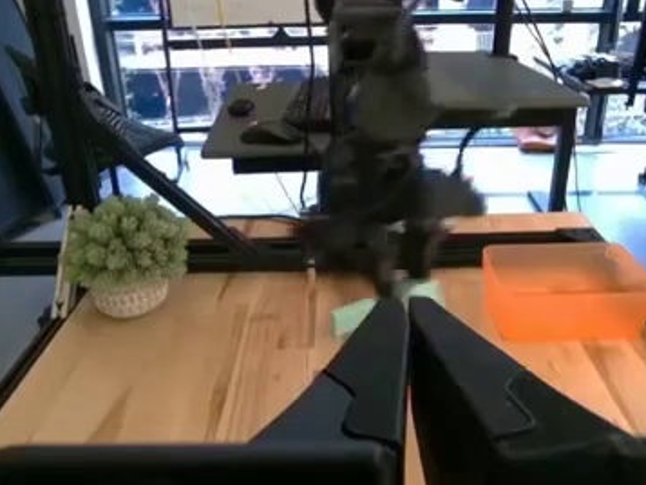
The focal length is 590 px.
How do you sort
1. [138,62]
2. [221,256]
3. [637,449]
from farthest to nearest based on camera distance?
1. [138,62]
2. [221,256]
3. [637,449]

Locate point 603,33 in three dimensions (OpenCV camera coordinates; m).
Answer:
(1.679, -1.250, 3.366)

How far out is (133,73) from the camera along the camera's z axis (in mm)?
3523

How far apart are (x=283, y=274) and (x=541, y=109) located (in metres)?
0.663

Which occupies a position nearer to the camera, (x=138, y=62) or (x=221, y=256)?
(x=221, y=256)

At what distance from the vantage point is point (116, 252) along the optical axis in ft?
2.288

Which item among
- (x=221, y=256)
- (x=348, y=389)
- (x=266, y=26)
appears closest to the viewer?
(x=348, y=389)

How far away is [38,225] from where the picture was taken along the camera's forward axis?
10.478ft

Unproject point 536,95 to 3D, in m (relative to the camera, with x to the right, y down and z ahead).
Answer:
(0.447, -0.308, 1.191)

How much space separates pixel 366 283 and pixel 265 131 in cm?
50.4

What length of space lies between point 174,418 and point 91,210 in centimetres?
34.5

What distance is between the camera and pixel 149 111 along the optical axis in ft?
11.808

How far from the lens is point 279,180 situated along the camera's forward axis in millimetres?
1296

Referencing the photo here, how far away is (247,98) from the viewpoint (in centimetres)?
148.8

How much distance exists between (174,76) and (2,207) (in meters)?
1.161

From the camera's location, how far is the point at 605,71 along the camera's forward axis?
2.397 m

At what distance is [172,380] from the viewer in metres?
0.649

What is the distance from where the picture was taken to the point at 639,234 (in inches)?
109.64

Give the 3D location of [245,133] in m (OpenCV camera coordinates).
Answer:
(-0.157, -0.224, 1.202)

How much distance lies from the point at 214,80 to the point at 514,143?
6.024ft

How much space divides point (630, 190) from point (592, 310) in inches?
117.40

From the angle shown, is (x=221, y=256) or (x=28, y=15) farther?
(x=221, y=256)
